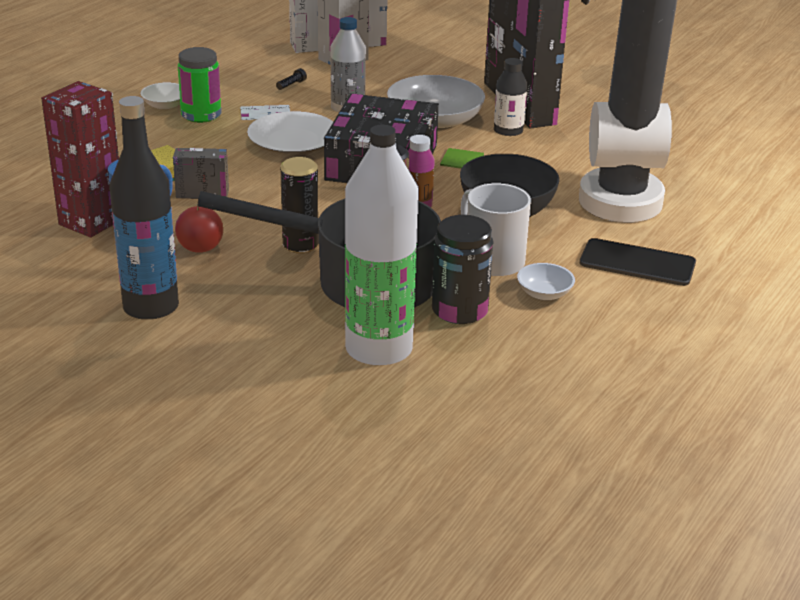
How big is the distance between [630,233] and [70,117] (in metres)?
0.84

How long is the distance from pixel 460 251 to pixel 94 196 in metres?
0.57

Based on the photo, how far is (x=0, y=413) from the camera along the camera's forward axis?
5.197 feet

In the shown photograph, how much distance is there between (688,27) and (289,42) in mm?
822

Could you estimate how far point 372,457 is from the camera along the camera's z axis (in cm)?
153.2

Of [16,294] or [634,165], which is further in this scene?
[634,165]

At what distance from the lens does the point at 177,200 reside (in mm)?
2038

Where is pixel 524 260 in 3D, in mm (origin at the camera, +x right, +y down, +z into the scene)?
(180, -57, 1894)

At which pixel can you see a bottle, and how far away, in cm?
(510, 99), 221.8 cm

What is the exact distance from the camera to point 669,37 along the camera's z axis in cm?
187.6

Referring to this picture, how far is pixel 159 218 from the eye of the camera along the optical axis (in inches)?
66.47

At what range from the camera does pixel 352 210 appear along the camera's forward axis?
1.58m

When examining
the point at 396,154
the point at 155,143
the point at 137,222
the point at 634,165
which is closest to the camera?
the point at 396,154

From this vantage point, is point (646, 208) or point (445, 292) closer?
point (445, 292)

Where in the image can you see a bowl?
[545,280]

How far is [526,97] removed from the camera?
227.0cm

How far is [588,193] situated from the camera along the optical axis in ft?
6.63

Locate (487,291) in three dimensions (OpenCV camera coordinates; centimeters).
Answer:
(11.7, -1.1, 175.7)

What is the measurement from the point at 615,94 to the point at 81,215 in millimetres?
804
